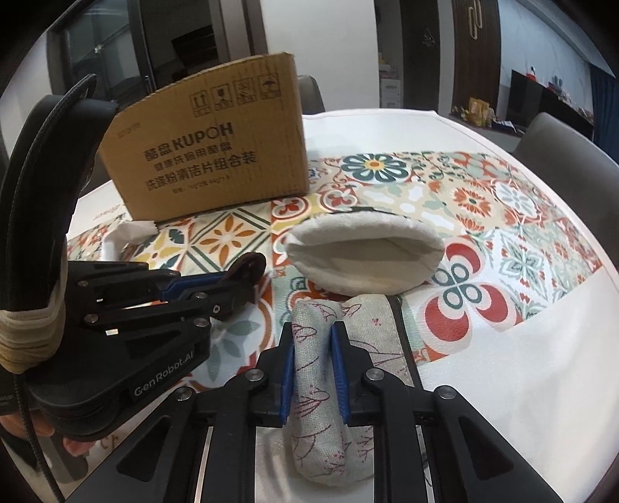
What's farther from the viewpoint: the spot at (x=203, y=238) or the spot at (x=340, y=155)?
A: the spot at (x=340, y=155)
B: the spot at (x=203, y=238)
=> A
Which is closest to the camera between the spot at (x=325, y=327) and the spot at (x=309, y=365)?
A: the spot at (x=309, y=365)
B: the spot at (x=325, y=327)
=> A
How far is the spot at (x=354, y=168) to the spot at (x=148, y=192)?
A: 258 millimeters
B: 151 millimeters
=> A
Need the farther of the spot at (x=273, y=397) and the spot at (x=354, y=168) from the camera.
A: the spot at (x=354, y=168)
B: the spot at (x=273, y=397)
=> A
How much distance separates the camera from the spot at (x=148, y=192)?
A: 50 millimeters
B: 105 millimeters
C: 219 millimeters
D: 457 millimeters
=> C
How much is the distance from the spot at (x=273, y=397) to the spot at (x=325, y=327)?
A: 27 millimeters
B: 51 millimeters
C: 100 millimeters
=> B
How far does the spot at (x=340, y=155) sit from the spot at (x=203, y=238)?
A: 83 millimeters
B: 51 millimeters
C: 137 millimeters
D: 225 millimeters
=> D
